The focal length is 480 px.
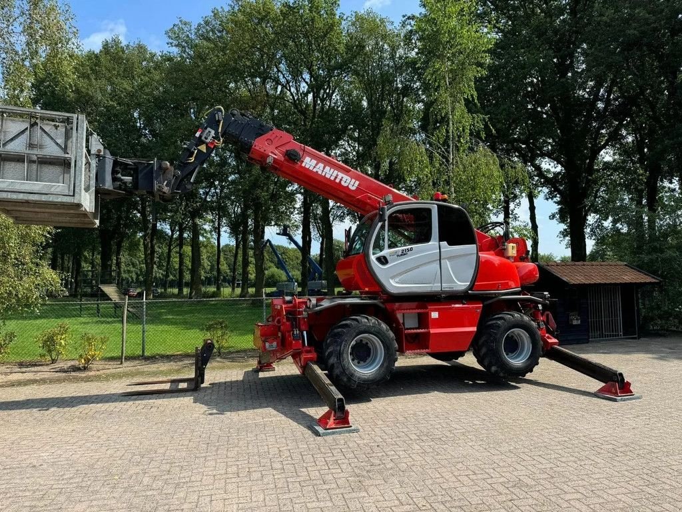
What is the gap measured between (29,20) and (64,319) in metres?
15.2

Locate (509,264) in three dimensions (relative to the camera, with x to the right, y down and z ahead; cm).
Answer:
(325, 16, 921)

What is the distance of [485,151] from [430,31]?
12.8ft

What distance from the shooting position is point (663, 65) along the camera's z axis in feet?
68.1

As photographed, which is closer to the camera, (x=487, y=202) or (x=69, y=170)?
(x=69, y=170)

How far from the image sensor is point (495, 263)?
902 cm

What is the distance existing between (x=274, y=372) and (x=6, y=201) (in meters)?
6.00

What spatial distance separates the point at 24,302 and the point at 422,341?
9.10 metres

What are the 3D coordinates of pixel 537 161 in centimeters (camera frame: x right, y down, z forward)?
(1184, -573, 2889)

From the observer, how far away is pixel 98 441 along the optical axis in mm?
5996

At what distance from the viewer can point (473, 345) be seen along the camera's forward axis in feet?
29.3

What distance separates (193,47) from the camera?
3008 cm

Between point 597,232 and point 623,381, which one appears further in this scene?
point 597,232

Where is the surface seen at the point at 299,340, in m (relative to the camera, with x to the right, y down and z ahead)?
(-0.69, 1.39, 7.90)

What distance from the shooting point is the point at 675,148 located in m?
20.4

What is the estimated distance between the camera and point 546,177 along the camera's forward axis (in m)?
29.3

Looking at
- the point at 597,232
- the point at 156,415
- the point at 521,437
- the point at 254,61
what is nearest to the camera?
the point at 521,437

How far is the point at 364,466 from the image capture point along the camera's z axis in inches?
196

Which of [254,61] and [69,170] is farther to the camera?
[254,61]

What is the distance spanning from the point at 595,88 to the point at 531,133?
11.6ft

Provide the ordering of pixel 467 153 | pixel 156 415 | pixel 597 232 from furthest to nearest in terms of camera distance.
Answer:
pixel 597 232 > pixel 467 153 > pixel 156 415

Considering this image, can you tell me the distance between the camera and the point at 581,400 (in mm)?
7629

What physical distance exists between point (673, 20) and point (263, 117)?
65.9 ft
